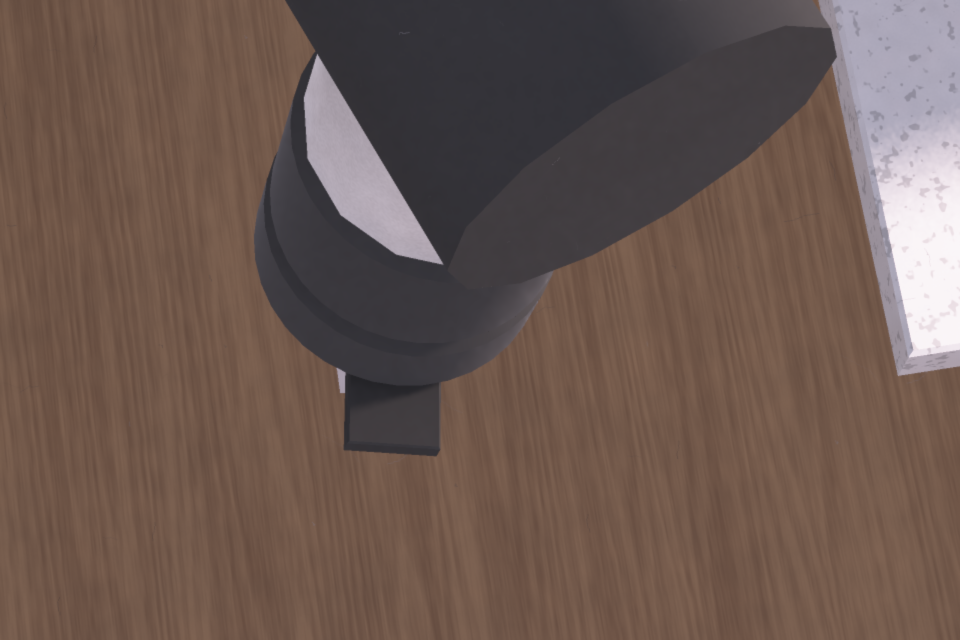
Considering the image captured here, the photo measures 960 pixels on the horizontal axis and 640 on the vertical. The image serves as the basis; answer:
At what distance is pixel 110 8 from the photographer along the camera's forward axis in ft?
6.030

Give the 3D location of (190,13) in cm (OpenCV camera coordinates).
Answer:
(-21.7, -23.0, 183.6)

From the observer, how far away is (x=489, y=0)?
422mm

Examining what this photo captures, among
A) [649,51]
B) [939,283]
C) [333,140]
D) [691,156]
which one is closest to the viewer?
[649,51]

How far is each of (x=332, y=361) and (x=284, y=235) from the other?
3.8 cm

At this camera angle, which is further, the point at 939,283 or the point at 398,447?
the point at 939,283

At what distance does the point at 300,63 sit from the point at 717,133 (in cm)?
138.2

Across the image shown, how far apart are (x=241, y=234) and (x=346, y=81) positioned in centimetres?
134.2

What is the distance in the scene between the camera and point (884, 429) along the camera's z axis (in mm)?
1738

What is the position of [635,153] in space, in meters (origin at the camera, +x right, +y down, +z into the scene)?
(0.028, -0.030, 0.446)

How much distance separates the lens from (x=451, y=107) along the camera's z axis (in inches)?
16.83

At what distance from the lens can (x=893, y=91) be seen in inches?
36.70

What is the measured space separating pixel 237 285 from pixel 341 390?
45.28 inches

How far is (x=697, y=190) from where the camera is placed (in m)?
0.490

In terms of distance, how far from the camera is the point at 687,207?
1.787m

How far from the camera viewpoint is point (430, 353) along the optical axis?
1.826ft

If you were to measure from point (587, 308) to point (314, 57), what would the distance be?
1242 mm

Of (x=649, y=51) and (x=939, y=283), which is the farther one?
(x=939, y=283)

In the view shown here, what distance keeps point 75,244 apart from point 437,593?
37.0 centimetres

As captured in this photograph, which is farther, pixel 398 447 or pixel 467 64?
pixel 398 447

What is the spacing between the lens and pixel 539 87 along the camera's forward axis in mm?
418

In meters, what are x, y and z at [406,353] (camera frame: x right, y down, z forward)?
(-0.017, 0.008, 0.556)

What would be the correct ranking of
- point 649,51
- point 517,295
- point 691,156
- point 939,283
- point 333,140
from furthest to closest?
point 939,283
point 517,295
point 333,140
point 691,156
point 649,51
